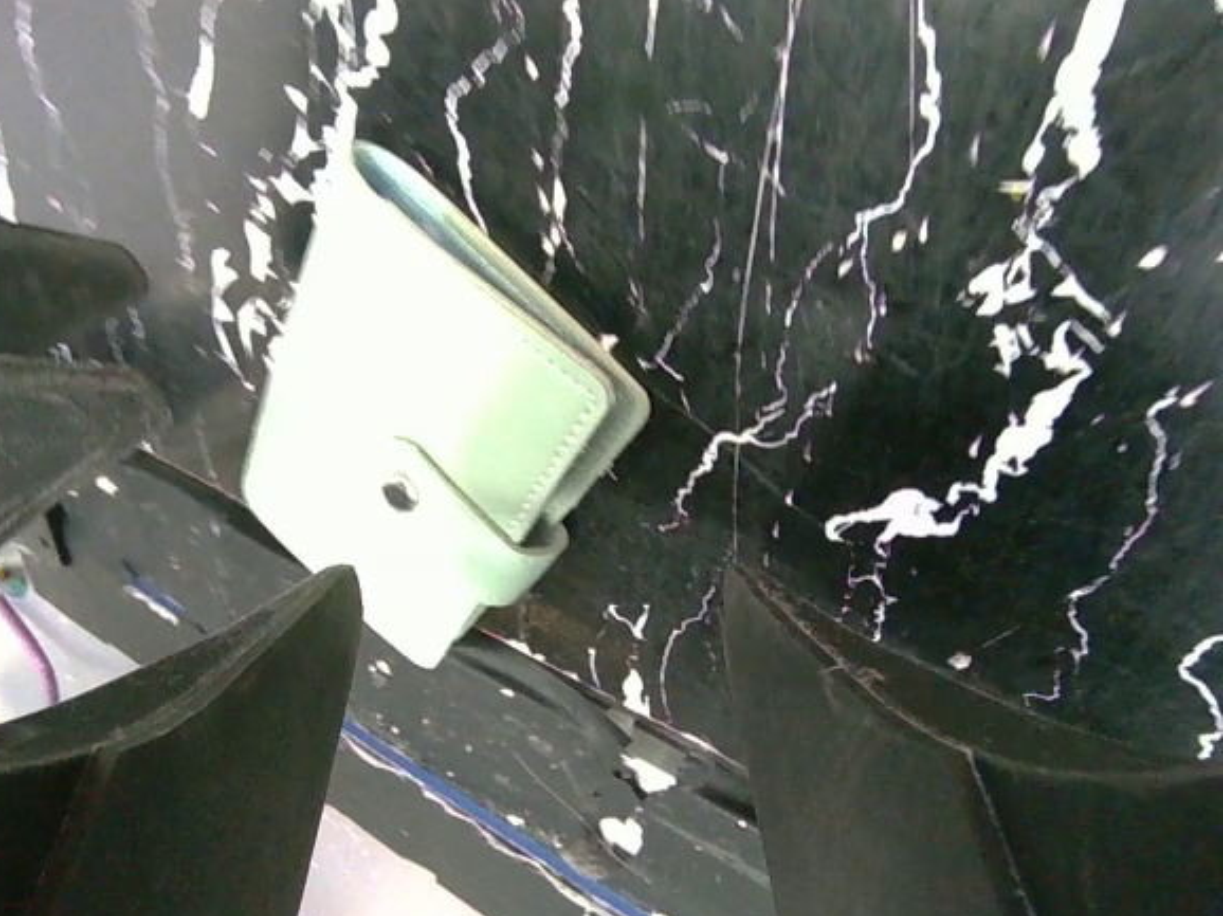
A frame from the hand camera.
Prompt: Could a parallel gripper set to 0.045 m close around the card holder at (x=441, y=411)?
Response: no

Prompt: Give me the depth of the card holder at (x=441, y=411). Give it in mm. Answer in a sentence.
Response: The card holder at (x=441, y=411) has a depth from the camera of 168 mm.

